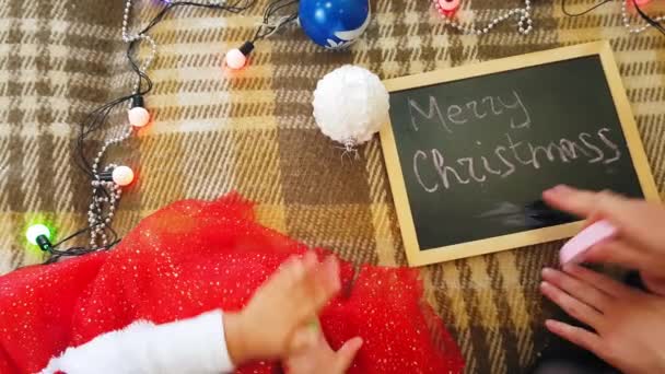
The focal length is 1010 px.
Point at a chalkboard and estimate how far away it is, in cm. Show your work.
Position in the image: (506, 150)
Opposite edges: (393, 191), (629, 106)
Size in the image = √((629 - 393)² + (191 - 106)²) = 251 px
Actual size ≈ 27.5 cm
Distance from the camera = focal length × actual size / size in the image = 1010 × 27.5 / 251 = 110.7 cm
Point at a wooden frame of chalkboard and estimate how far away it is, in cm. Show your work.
Position in the image: (488, 70)
Opposite edges: (398, 212), (621, 85)
Size in the image = √((621 - 398)² + (212 - 85)²) = 257 px
Actual size ≈ 28.0 cm
Distance from the camera = focal length × actual size / size in the image = 1010 × 28.0 / 257 = 110.0 cm
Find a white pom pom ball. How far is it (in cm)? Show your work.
Position in the image: (350, 105)
Opposite edges: (350, 147), (351, 66)
Size in the image = √((351 - 350)² + (147 - 66)²) = 81 px
Actual size ≈ 8.5 cm
Distance from the camera = focal length × actual size / size in the image = 1010 × 8.5 / 81 = 106.0 cm
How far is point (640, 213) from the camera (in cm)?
96.2
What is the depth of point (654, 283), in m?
1.01
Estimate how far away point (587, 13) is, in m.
1.15
